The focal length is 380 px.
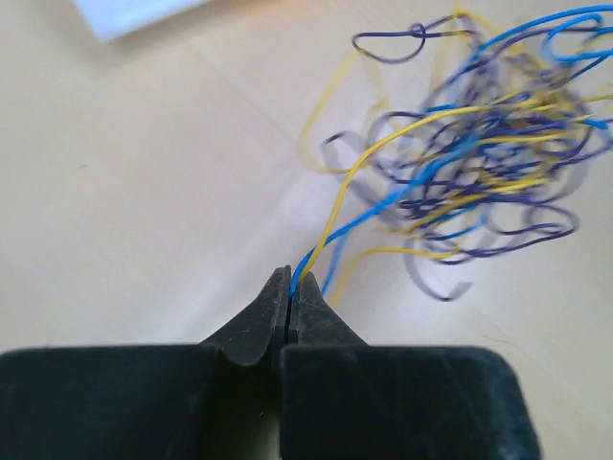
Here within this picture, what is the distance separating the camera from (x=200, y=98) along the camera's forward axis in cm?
28.5

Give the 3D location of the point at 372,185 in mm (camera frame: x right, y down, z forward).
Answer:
(49, -39, 290)

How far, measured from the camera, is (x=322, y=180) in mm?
286

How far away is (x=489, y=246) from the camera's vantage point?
0.963 feet

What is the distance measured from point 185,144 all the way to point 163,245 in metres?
0.08

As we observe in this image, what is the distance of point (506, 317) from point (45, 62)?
0.40 metres

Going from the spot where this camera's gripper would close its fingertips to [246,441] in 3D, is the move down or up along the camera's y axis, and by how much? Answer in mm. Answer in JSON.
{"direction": "down", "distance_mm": 16}

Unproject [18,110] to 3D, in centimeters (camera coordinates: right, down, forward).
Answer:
(-21.0, -9.0, 26.8)

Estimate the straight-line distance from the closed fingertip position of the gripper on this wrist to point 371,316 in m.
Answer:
0.14

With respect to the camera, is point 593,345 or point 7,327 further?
point 593,345

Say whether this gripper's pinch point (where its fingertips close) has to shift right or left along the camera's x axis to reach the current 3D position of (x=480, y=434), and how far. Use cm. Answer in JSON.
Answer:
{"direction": "right", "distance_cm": 1.9}

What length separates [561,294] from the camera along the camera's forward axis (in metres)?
0.29

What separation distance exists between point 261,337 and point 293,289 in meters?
0.04

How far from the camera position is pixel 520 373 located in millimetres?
280

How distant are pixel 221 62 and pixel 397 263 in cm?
20.6

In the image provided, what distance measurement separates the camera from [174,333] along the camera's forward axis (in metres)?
0.26

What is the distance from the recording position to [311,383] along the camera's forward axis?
0.03 meters

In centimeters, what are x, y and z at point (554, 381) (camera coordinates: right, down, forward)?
(18.6, 11.1, 28.2)

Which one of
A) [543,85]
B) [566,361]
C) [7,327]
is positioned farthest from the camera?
[543,85]

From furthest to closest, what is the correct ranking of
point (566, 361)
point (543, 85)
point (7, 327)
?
point (543, 85)
point (566, 361)
point (7, 327)

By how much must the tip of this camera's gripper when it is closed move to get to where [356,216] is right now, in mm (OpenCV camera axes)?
(42, -31, 136)

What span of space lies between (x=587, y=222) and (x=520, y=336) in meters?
0.11

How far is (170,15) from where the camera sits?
293mm

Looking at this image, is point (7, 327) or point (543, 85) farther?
point (543, 85)

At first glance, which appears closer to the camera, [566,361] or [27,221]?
[27,221]

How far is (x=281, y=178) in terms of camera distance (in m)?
0.28

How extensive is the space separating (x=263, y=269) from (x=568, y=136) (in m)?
0.28
